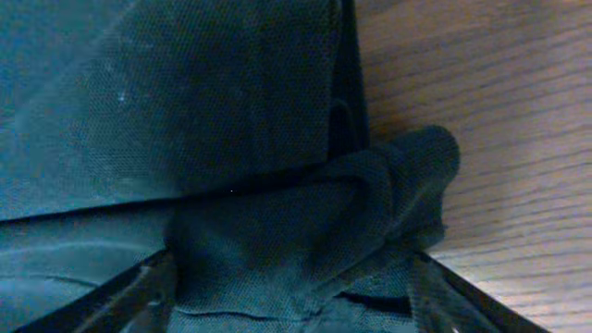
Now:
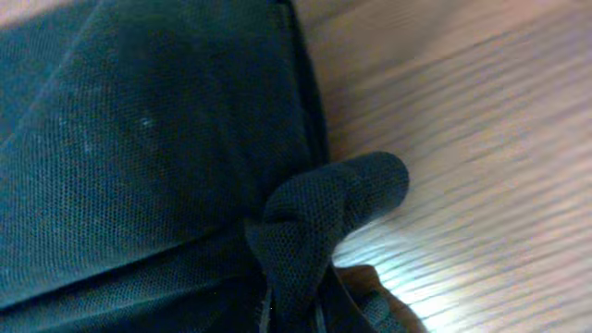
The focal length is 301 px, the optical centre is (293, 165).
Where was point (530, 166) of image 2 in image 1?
out of view
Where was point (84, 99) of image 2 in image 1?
moved
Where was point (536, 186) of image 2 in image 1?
out of view
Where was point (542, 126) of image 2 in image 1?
out of view
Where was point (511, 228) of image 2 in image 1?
out of view
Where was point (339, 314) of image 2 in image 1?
on the gripper
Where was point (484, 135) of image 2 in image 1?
out of view
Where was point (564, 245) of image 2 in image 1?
out of view
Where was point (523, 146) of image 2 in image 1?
out of view
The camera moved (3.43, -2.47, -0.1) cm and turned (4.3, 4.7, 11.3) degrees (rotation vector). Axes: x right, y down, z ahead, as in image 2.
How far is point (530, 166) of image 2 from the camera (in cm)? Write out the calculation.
Same point in image 1: out of view, so can't triangulate
Depth ≈ 9.0 cm
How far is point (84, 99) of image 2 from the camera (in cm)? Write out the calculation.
Same point in image 1: it moved, so can't triangulate
Depth ≈ 7.9 cm
